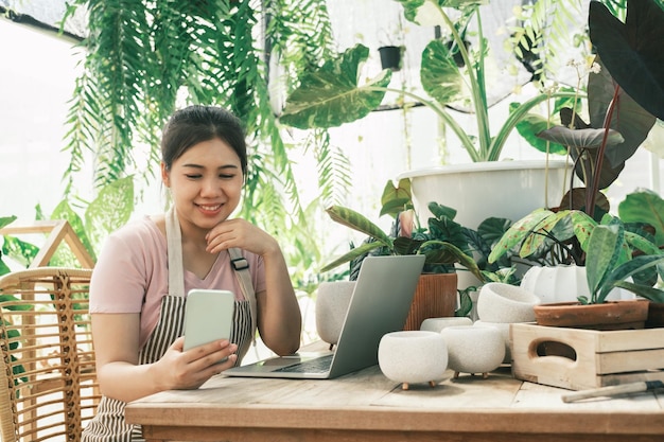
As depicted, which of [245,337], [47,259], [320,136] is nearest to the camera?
[245,337]

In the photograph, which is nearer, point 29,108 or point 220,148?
point 220,148

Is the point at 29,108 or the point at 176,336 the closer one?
the point at 176,336

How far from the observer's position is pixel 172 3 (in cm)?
210

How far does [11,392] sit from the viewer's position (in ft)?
4.12

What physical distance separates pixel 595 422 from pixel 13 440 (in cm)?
102

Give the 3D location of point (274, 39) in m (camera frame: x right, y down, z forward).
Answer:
(-0.20, -0.63, 2.39)

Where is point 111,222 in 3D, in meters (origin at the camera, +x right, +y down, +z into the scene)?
(-0.77, 0.00, 2.43)

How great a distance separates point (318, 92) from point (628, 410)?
1.50 metres

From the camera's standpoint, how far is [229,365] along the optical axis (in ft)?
3.14

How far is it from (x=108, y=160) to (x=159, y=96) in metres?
0.27

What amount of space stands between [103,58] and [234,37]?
40 centimetres

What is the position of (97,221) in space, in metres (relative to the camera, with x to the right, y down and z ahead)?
(-0.84, 0.00, 2.46)

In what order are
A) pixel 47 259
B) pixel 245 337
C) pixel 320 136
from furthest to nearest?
pixel 320 136 > pixel 47 259 > pixel 245 337

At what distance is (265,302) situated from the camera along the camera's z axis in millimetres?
1542

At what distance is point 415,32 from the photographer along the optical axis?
3.72 m

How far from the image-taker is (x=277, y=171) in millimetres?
2613

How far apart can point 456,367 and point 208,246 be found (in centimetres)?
59

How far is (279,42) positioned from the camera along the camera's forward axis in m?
2.40

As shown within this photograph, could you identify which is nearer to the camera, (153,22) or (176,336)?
(176,336)

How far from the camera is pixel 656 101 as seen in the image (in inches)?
52.0

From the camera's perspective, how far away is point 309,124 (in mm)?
2111

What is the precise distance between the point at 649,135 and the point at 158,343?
1504 millimetres
